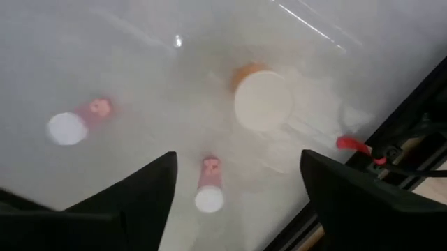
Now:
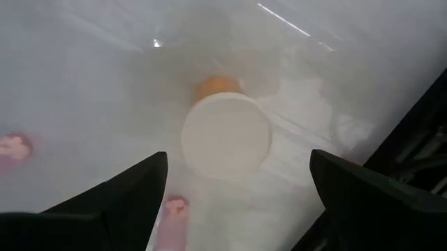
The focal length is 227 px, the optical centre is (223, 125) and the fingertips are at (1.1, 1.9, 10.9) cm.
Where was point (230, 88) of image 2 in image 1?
[266, 69]
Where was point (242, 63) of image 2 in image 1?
[273, 54]
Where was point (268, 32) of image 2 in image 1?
[293, 31]
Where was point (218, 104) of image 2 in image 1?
[262, 78]
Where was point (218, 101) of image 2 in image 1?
[262, 75]
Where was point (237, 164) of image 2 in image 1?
[269, 121]
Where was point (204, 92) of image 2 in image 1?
[246, 72]
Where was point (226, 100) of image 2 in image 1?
[267, 74]
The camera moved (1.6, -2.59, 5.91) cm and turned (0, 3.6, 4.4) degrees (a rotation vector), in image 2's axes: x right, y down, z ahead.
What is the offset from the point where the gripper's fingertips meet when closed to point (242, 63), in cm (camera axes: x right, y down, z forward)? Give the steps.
Same point in image 1: (273, 54)
Lens distortion: small
With the camera's turn undone = (273, 54) rotated by (0, -3.6, -4.4) degrees = (253, 52)
Shift in x = 253 − 242 = 11 px
Pixels from centre = 253 − 223 = 30 px
Depth = (focal length × move right − pixels from centre × move ahead) ÷ shift = (227 × 1.6 − 30 × 5.91) ÷ 11 = (363.2 − 177.3) ÷ 11 = 185.9 ÷ 11 = 16.9 cm
Right of the camera = (x − centre x) × depth ÷ focal length = (242 − 223) × 16.9 ÷ 227 = 1.4 cm
Down from the camera = (y − centre y) × depth ÷ focal length = (63 − 125) × 16.9 ÷ 227 = -4.6 cm
From the fingertips = (right, down, depth) − fingertips = (1.4, -4.6, 16.9) − (1.1, 1.9, 10.9) = (0.3, -6.5, 6.0) cm
Between the fingers? no
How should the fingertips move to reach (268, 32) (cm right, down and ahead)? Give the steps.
Same point in image 1: (293, 31)
Lens distortion: small
With the camera's turn undone = (293, 31) rotated by (0, -3.6, -4.4) degrees = (270, 28)
Shift in y = 28 − 32 = -4 px, too small to triangulate
Estimated depth ≈ 15.3 cm
Right of the camera = (x − centre x) × depth ÷ focal length = (268 − 223) × 15.3 ÷ 227 = 3.0 cm
Down from the camera = (y − centre y) × depth ÷ focal length = (32 − 125) × 15.3 ÷ 227 = -6.3 cm
From the fingertips = (right, down, depth) − fingertips = (3.0, -6.3, 15.3) − (1.1, 1.9, 10.9) = (1.9, -8.2, 4.4) cm
Between the fingers? no
